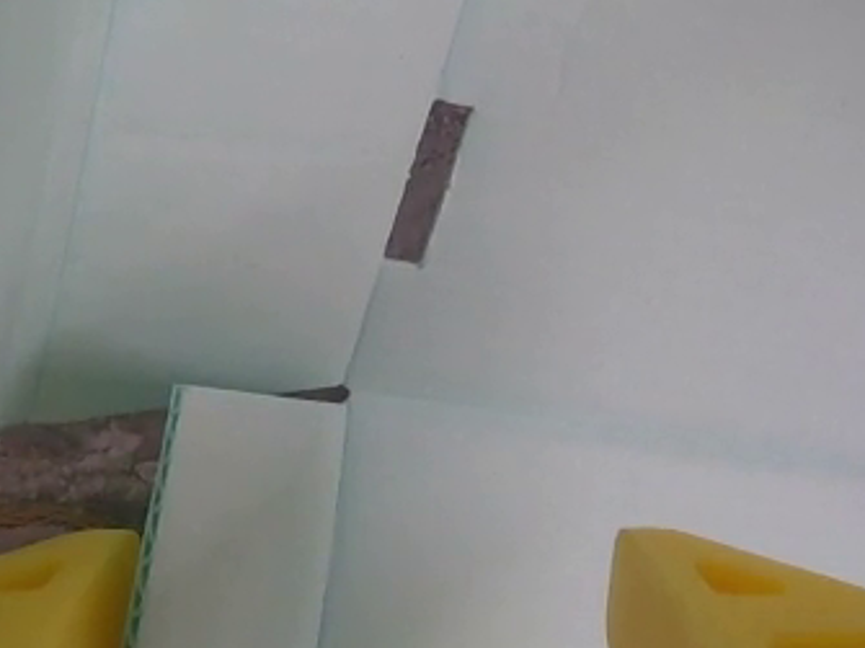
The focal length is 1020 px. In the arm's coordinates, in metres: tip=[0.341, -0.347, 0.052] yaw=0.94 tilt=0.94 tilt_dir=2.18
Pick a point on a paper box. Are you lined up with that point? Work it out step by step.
Paper box: pixel (765, 101)
Spot straight below the gripper: (294, 599)
Offset right in the image ≈ 0.050 m
Offset up in the image ≈ 0.057 m
Image right, in the arm's axes = (cos(yaw), sin(yaw)) = (cos(0.94), sin(0.94)) = (0.590, 0.808)
Image up, in the arm's axes = (-sin(yaw), cos(yaw)) = (-0.808, 0.590)
Move = offset right × image right + offset up × image up = 0.050 × (0.590, 0.808) + 0.057 × (-0.808, 0.590) = (-0.017, 0.074) m
Target = tip + move = (0.341, -0.347) + (-0.017, 0.074) = (0.324, -0.273) m
Distance to move = √((-0.017)² + 0.074²) = 0.076 m
Lined up (within 0.02 m)? 0.076 ≥ 0.02, so no
